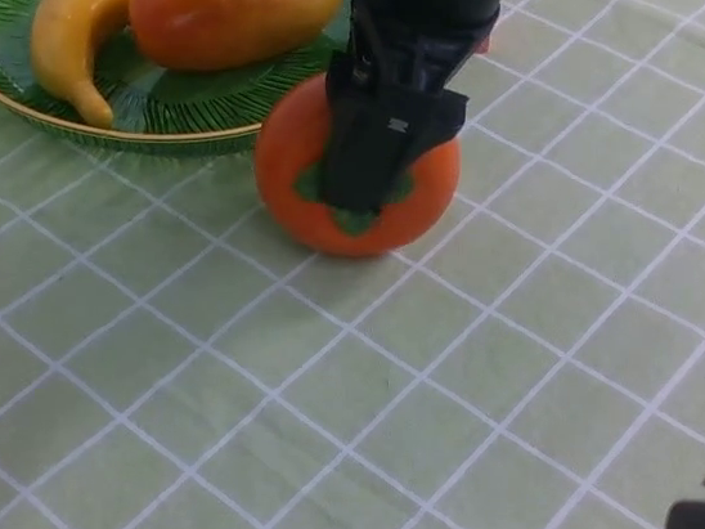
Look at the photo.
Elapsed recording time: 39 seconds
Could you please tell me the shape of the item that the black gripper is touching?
It is round and slightly flattened, with green leaf-like parts on one side.
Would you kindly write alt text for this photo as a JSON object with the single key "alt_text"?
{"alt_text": "A black gripper at a round orange fruit-like item on a green checked cloth, beside a green dish holding yellow and orange items."}
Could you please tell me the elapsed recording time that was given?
39 seconds
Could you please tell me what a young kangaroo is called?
A young kangaroo is called a joey.
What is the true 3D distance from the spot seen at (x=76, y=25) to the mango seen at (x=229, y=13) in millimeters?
79 mm
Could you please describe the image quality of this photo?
Slightly soft, with fine detail lost
